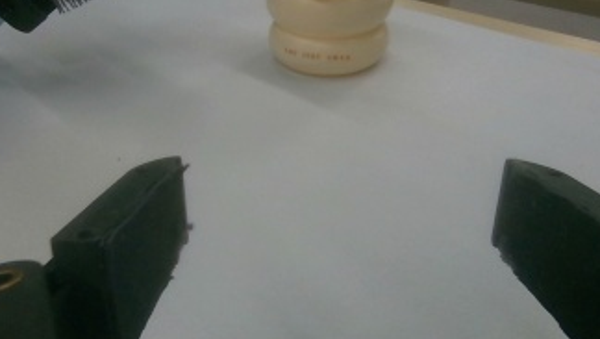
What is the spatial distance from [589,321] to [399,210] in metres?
0.14

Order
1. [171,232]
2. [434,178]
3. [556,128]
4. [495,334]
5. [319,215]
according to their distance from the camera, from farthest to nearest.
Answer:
[556,128]
[434,178]
[319,215]
[495,334]
[171,232]

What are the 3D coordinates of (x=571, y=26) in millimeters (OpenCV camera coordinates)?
(976, -514, 1408)

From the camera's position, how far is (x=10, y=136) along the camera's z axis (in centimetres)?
27.3

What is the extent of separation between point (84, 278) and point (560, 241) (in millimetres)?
85

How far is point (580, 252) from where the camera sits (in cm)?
7.4

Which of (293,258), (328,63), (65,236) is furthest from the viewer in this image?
(328,63)

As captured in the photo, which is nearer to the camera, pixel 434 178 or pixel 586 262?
pixel 586 262

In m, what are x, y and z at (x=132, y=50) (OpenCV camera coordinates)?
(-0.158, -0.112, 0.376)

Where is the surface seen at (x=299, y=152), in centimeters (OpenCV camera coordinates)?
(-0.1, -1.1, 25.4)

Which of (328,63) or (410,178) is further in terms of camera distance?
(328,63)

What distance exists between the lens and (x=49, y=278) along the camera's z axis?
0.06 meters

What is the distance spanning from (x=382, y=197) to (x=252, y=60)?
0.20 m

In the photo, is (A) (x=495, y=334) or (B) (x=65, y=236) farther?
(A) (x=495, y=334)

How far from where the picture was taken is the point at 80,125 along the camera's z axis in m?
0.28

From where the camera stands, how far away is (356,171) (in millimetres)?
240

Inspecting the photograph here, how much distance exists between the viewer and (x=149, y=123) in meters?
0.28

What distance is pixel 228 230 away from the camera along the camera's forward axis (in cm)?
20.6

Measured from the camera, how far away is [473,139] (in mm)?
263

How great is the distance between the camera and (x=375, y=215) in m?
0.21

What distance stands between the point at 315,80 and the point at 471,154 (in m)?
0.14

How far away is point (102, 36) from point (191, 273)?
32.4cm

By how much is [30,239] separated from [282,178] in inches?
5.22
